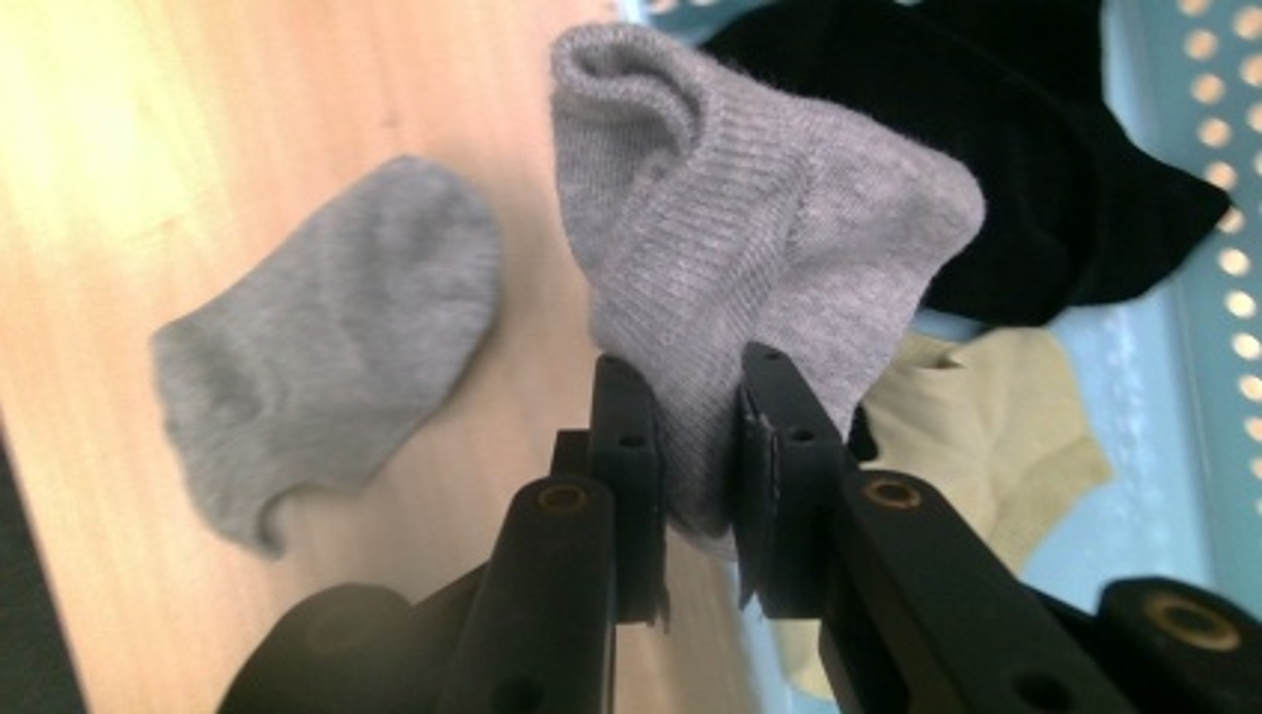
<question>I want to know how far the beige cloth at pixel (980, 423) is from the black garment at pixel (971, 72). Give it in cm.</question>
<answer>It comes to 12 centimetres.</answer>
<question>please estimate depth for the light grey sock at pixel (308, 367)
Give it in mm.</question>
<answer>Depth: 212 millimetres.</answer>
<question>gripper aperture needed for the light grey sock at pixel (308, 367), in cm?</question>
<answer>I'd put it at 7 centimetres.</answer>
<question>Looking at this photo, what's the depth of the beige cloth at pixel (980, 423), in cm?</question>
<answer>23 centimetres.</answer>
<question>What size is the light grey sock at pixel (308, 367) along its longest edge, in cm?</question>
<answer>Looks like 13 centimetres.</answer>
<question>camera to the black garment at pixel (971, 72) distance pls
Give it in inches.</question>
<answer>8 inches or so.</answer>
